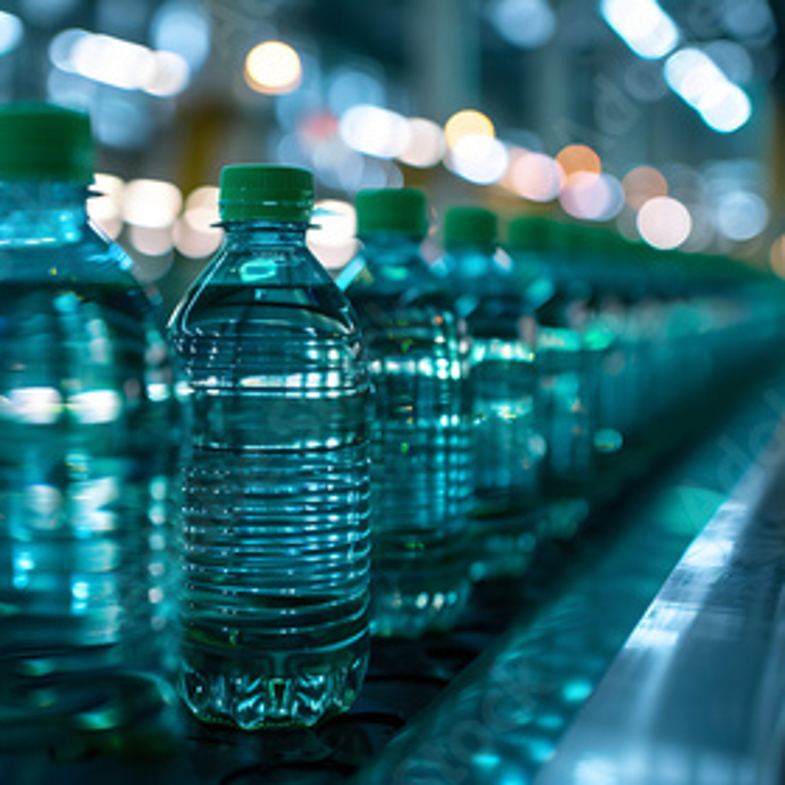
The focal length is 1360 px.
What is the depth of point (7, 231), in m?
0.386
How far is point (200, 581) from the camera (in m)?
0.402
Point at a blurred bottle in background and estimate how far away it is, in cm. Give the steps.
Location: (26, 463)
Opposite edges: (21, 744), (32, 105)
Size in pixels = √((32 - 21)² + (744 - 105)²) = 639 px
Actual size ≈ 18.4 cm
Depth = focal length × actual size / size in pixels = 1360 × 18.4 / 639 = 39.2 cm
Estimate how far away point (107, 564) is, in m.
0.425
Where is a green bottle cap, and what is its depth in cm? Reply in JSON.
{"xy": [29, 144], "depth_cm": 32.7}
